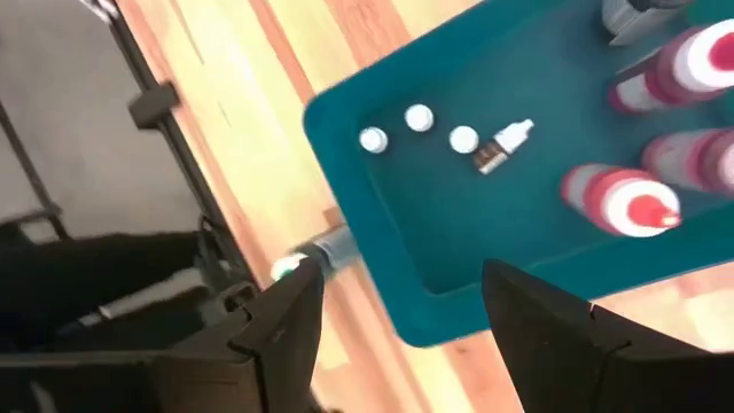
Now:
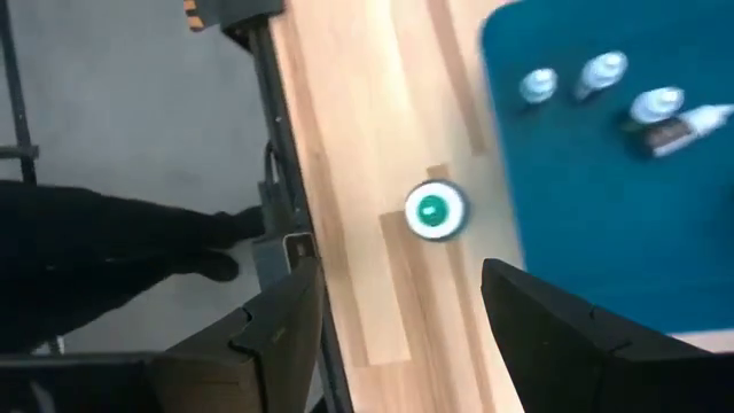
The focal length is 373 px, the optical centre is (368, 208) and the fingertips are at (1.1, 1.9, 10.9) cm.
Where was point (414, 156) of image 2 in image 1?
[311, 204]
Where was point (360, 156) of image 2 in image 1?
[271, 211]
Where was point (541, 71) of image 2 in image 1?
[368, 130]
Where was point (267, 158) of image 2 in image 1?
[201, 228]
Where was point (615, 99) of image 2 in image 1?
[440, 136]
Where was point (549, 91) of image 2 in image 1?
[383, 142]
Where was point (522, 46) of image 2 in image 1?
[345, 117]
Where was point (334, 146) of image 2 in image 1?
[249, 205]
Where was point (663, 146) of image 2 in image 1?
[485, 166]
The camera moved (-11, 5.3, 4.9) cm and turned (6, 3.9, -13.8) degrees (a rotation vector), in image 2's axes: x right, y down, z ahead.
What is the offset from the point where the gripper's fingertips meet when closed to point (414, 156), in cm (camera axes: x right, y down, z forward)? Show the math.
In image 1: (311, 204)
Lens distortion: small
Without the rotation = (311, 204) rotated by (-6, -3.9, 13.8) degrees = (283, 226)
Disparity in x = 283 - 414 = -131 px
Pixels from centre = 283 - 368 = -85 px
Depth = (focal length * move right - pixels from centre * move ahead) / disparity = (373 * (-11) - (-85) * 4.9) / (-131) = (-4103 - (-416.5)) / (-131) = -3686.5 / (-131) = 28.1 cm
Right of the camera = (x - centre x) * depth / focal length = (414 - 368) * 28.1 / 373 = 3.5 cm
Down from the camera = (y - centre y) * depth / focal length = (156 - 208) * 28.1 / 373 = -3.9 cm
Offset = (right, down, depth) - fingertips = (3.5, -3.9, 28.1) - (1.1, 1.9, 10.9) = (2.4, -5.8, 17.2) cm
Would closing now pinch that exact spot? no
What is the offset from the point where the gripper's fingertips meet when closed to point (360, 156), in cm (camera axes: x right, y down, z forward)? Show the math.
In image 1: (271, 211)
Lens distortion: small
Without the rotation = (271, 211) rotated by (-6, -3.9, 13.8) degrees = (241, 223)
Disparity in x = 241 - 360 = -119 px
Pixels from centre = 241 - 368 = -127 px
Depth = (focal length * move right - pixels from centre * move ahead) / disparity = (373 * (-11) - (-127) * 4.9) / (-119) = (-4103 - (-622.3)) / (-119) = -3480.7 / (-119) = 29.2 cm
Right of the camera = (x - centre x) * depth / focal length = (360 - 368) * 29.2 / 373 = -0.6 cm
Down from the camera = (y - centre y) * depth / focal length = (156 - 208) * 29.2 / 373 = -4.1 cm
Offset = (right, down, depth) - fingertips = (-0.6, -4.1, 29.2) - (1.1, 1.9, 10.9) = (-1.7, -6.0, 18.3) cm
Would closing now pinch that exact spot? no
